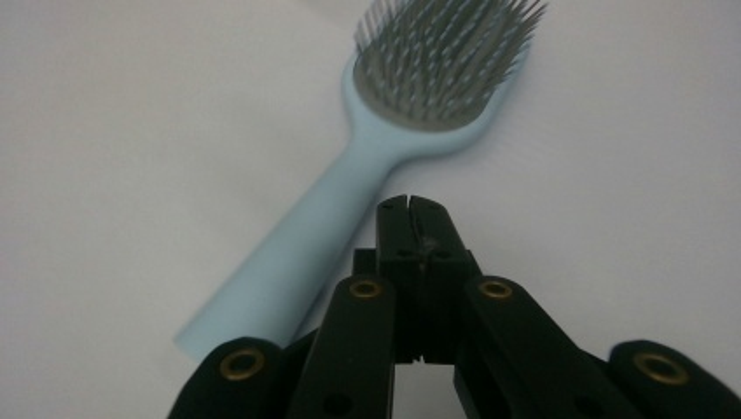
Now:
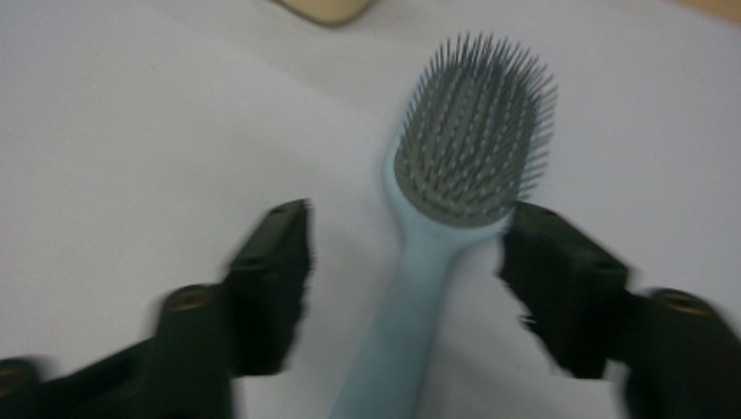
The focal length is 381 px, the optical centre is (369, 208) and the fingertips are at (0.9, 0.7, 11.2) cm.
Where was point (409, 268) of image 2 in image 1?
[349, 157]
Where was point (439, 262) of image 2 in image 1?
[381, 158]
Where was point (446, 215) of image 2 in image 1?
[400, 115]
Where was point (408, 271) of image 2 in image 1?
[348, 159]
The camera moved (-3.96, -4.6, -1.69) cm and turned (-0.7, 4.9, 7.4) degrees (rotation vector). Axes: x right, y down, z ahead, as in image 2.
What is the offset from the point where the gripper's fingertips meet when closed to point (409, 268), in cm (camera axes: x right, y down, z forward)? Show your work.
Match in image 1: (349, 157)
Lens distortion: small
With the camera's turn undone = (349, 157) rotated by (0.7, -4.9, -7.4) degrees = (309, 157)
Disparity in y = 157 − 268 = -111 px
Pixels from centre = 157 − 208 = -51 px
Depth = (focal length × move down − pixels from centre × move ahead) / disparity = (381 × (-4.6) − (-51) × (-1.69)) / (-111) = (-1752.6 − 86.19) / (-111) = -1838.79 / (-111) = 16.6 cm
Right of the camera = (x − centre x) × depth / focal length = (409 − 369) × 16.6 / 381 = 1.7 cm
Down from the camera = (y − centre y) × depth / focal length = (268 − 208) × 16.6 / 381 = 2.6 cm
From the fingertips = (right, down, depth) − fingertips = (1.7, 2.6, 16.6) − (0.9, 0.7, 11.2) = (0.8, 1.9, 5.4) cm
Between the fingers? no
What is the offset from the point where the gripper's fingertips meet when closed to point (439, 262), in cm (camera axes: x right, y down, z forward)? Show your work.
Match in image 1: (381, 158)
Lens distortion: small
With the camera's turn undone = (381, 158) rotated by (0.7, -4.9, -7.4) degrees = (342, 154)
Disparity in y = 154 − 262 = -108 px
Pixels from centre = 154 − 208 = -54 px
Depth = (focal length × move down − pixels from centre × move ahead) / disparity = (381 × (-4.6) − (-54) × (-1.69)) / (-108) = (-1752.6 − 91.26) / (-108) = -1843.86 / (-108) = 17.1 cm
Right of the camera = (x − centre x) × depth / focal length = (439 − 369) × 17.1 / 381 = 3.1 cm
Down from the camera = (y − centre y) × depth / focal length = (262 − 208) × 17.1 / 381 = 2.4 cm
From the fingertips = (right, down, depth) − fingertips = (3.1, 2.4, 17.1) − (0.9, 0.7, 11.2) = (2.2, 1.7, 5.9) cm
Between the fingers? no
